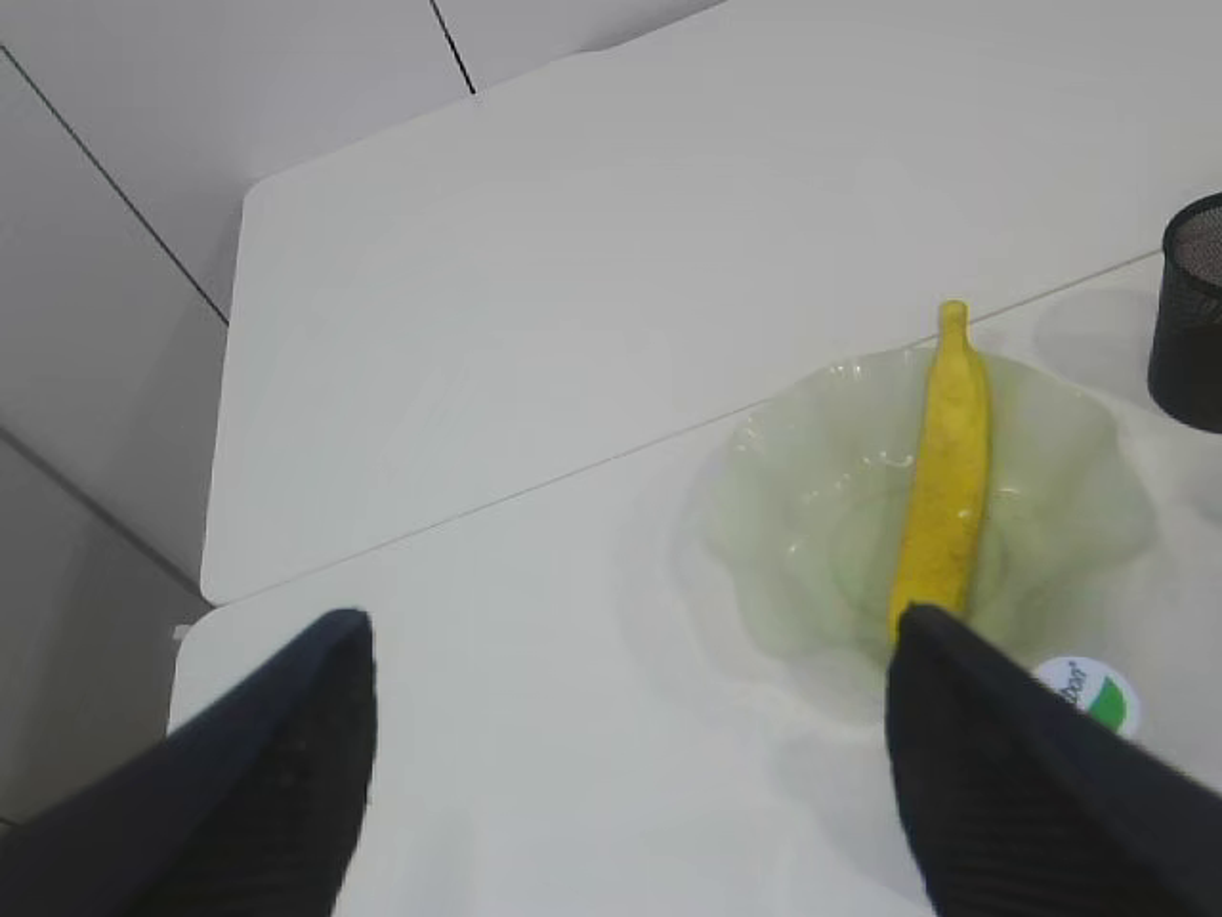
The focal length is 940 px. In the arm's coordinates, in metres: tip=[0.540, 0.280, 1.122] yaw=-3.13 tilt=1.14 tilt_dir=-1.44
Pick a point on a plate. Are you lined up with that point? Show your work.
Plate: pixel (802, 554)
Where the gripper would land, going straight down: below the picture
Gap right in the picture ≈ 0.015 m
Gap up in the picture ≈ 0.259 m
Picture right, in the arm's axes = (cos(yaw), sin(yaw)) = (cos(-3.13), sin(-3.13)) = (-1.000, -0.012)
Picture up, in the arm's axes = (-sin(yaw), cos(yaw)) = (0.012, -1.000)
Move = gap right × picture right + gap up × picture up = 0.015 × (-1.000, -0.012) + 0.259 × (0.012, -1.000) = (-0.012, -0.259) m
New position = tip + move = (0.540, 0.280) + (-0.012, -0.259) = (0.528, 0.021) m
Distance to move = √((-0.012)² + (-0.259)²) = 0.259 m
Lined up (within 0.02 m)? 0.259 ≥ 0.02, so no
